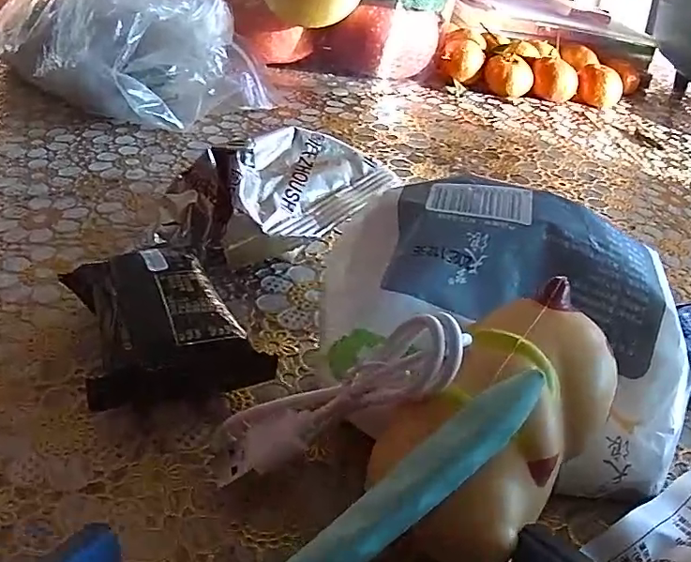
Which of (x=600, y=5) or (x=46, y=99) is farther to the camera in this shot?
(x=600, y=5)

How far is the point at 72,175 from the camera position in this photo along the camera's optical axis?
0.332m

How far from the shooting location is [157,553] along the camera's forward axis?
0.540ft

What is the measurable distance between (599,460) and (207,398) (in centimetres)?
11.9

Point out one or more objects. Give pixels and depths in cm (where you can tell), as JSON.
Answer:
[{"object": "pale cable", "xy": [352, 397]}, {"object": "teal strap", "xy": [398, 500], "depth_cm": 13.7}, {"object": "black packet", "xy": [163, 321], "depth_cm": 20.2}, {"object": "yellow spotted toy", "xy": [511, 453], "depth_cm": 14.7}, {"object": "crumpled plastic bag", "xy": [126, 38], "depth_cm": 34.8}, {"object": "silver wrapper", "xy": [294, 189], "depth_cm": 26.9}]

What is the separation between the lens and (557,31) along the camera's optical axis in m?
0.545

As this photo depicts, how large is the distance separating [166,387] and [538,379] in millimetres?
108

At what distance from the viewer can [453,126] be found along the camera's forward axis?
0.436 meters

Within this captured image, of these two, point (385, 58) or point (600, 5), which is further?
point (600, 5)

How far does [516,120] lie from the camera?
46.0cm

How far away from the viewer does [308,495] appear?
0.611 feet

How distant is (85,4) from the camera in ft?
1.178

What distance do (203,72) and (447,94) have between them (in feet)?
0.604

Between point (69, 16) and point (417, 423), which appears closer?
point (417, 423)

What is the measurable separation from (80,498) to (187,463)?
3.3cm

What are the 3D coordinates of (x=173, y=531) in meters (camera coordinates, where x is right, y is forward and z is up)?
(-0.045, 0.171, -0.065)

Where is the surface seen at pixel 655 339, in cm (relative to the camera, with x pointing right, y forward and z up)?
(9.7, 20.5, -1.6)

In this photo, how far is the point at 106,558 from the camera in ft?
0.390
